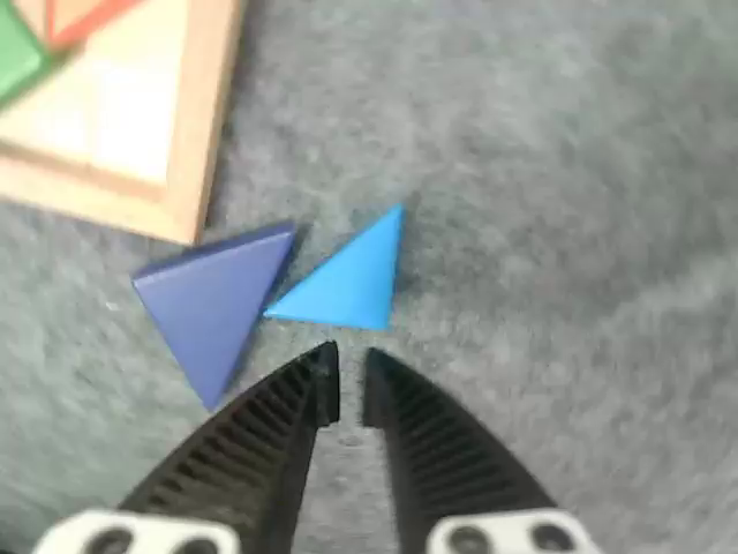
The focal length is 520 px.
closest to cam between the spot at column 93, row 232 and the spot at column 55, row 462? The spot at column 93, row 232 is nearer.
How much distance lies between the dark blue triangle seen at column 215, row 305 and the spot at column 314, row 111, point to point? [mm] Roughly 58 mm in a straight line.
Report the point-to-point distance between the light blue triangle seen at column 346, row 278 and the spot at column 521, row 373. [mm] ~64 mm
What depth does the camera see the light blue triangle seen at column 346, row 278 at? [mm] I'd say 141 mm.
Taking 50 mm as the threshold, is the spot at column 432, row 47 beyond it from the camera? Yes
The dark blue triangle seen at column 215, row 305 or the spot at column 528, row 420: which one is farther away from the camera? The spot at column 528, row 420 sits farther back.
i need the depth for the spot at column 314, row 111
[mm] It's about 130 mm away.
